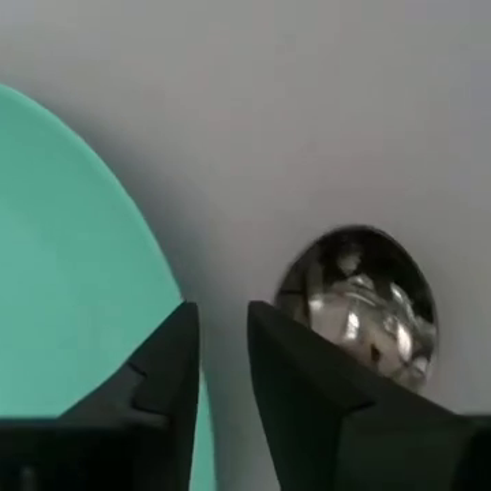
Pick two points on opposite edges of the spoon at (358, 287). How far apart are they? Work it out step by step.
Real size ≈ 3.6 cm
Endpoints: (304, 252), (436, 338)
Size in pixels = √((436 − 304)² + (338 − 252)²) = 158 px
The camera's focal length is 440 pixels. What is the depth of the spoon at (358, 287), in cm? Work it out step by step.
Distance = focal length × real size / size in pixels = 440 × 3.6 / 158 = 10.0 cm
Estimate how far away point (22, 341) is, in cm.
15.7
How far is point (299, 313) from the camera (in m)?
0.11
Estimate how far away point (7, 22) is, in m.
0.17
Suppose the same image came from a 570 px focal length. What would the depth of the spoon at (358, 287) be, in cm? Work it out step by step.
Distance = focal length × real size / size in pixels = 570 × 3.6 / 158 = 13.0 cm
